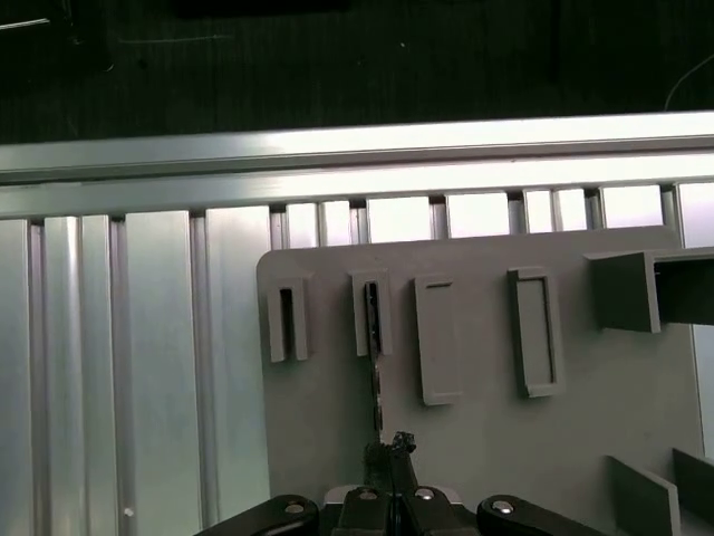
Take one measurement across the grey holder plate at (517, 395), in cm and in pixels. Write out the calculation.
Actual span ~ 20.7 cm
Opposite edges: (266, 402), (694, 376)
Span in the image = sqrt((694 - 266)**2 + (402 - 376)**2) = 429 px
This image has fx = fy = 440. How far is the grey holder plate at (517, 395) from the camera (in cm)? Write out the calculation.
Depth = focal length * actual span / span in the image = 440 * 20.7 / 429 = 21.2 cm
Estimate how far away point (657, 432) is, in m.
0.211
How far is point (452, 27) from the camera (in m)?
1.067
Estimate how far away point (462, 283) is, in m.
0.211
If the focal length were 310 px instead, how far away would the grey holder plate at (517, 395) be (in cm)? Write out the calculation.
Depth = focal length * actual span / span in the image = 310 * 20.7 / 429 = 15.0 cm
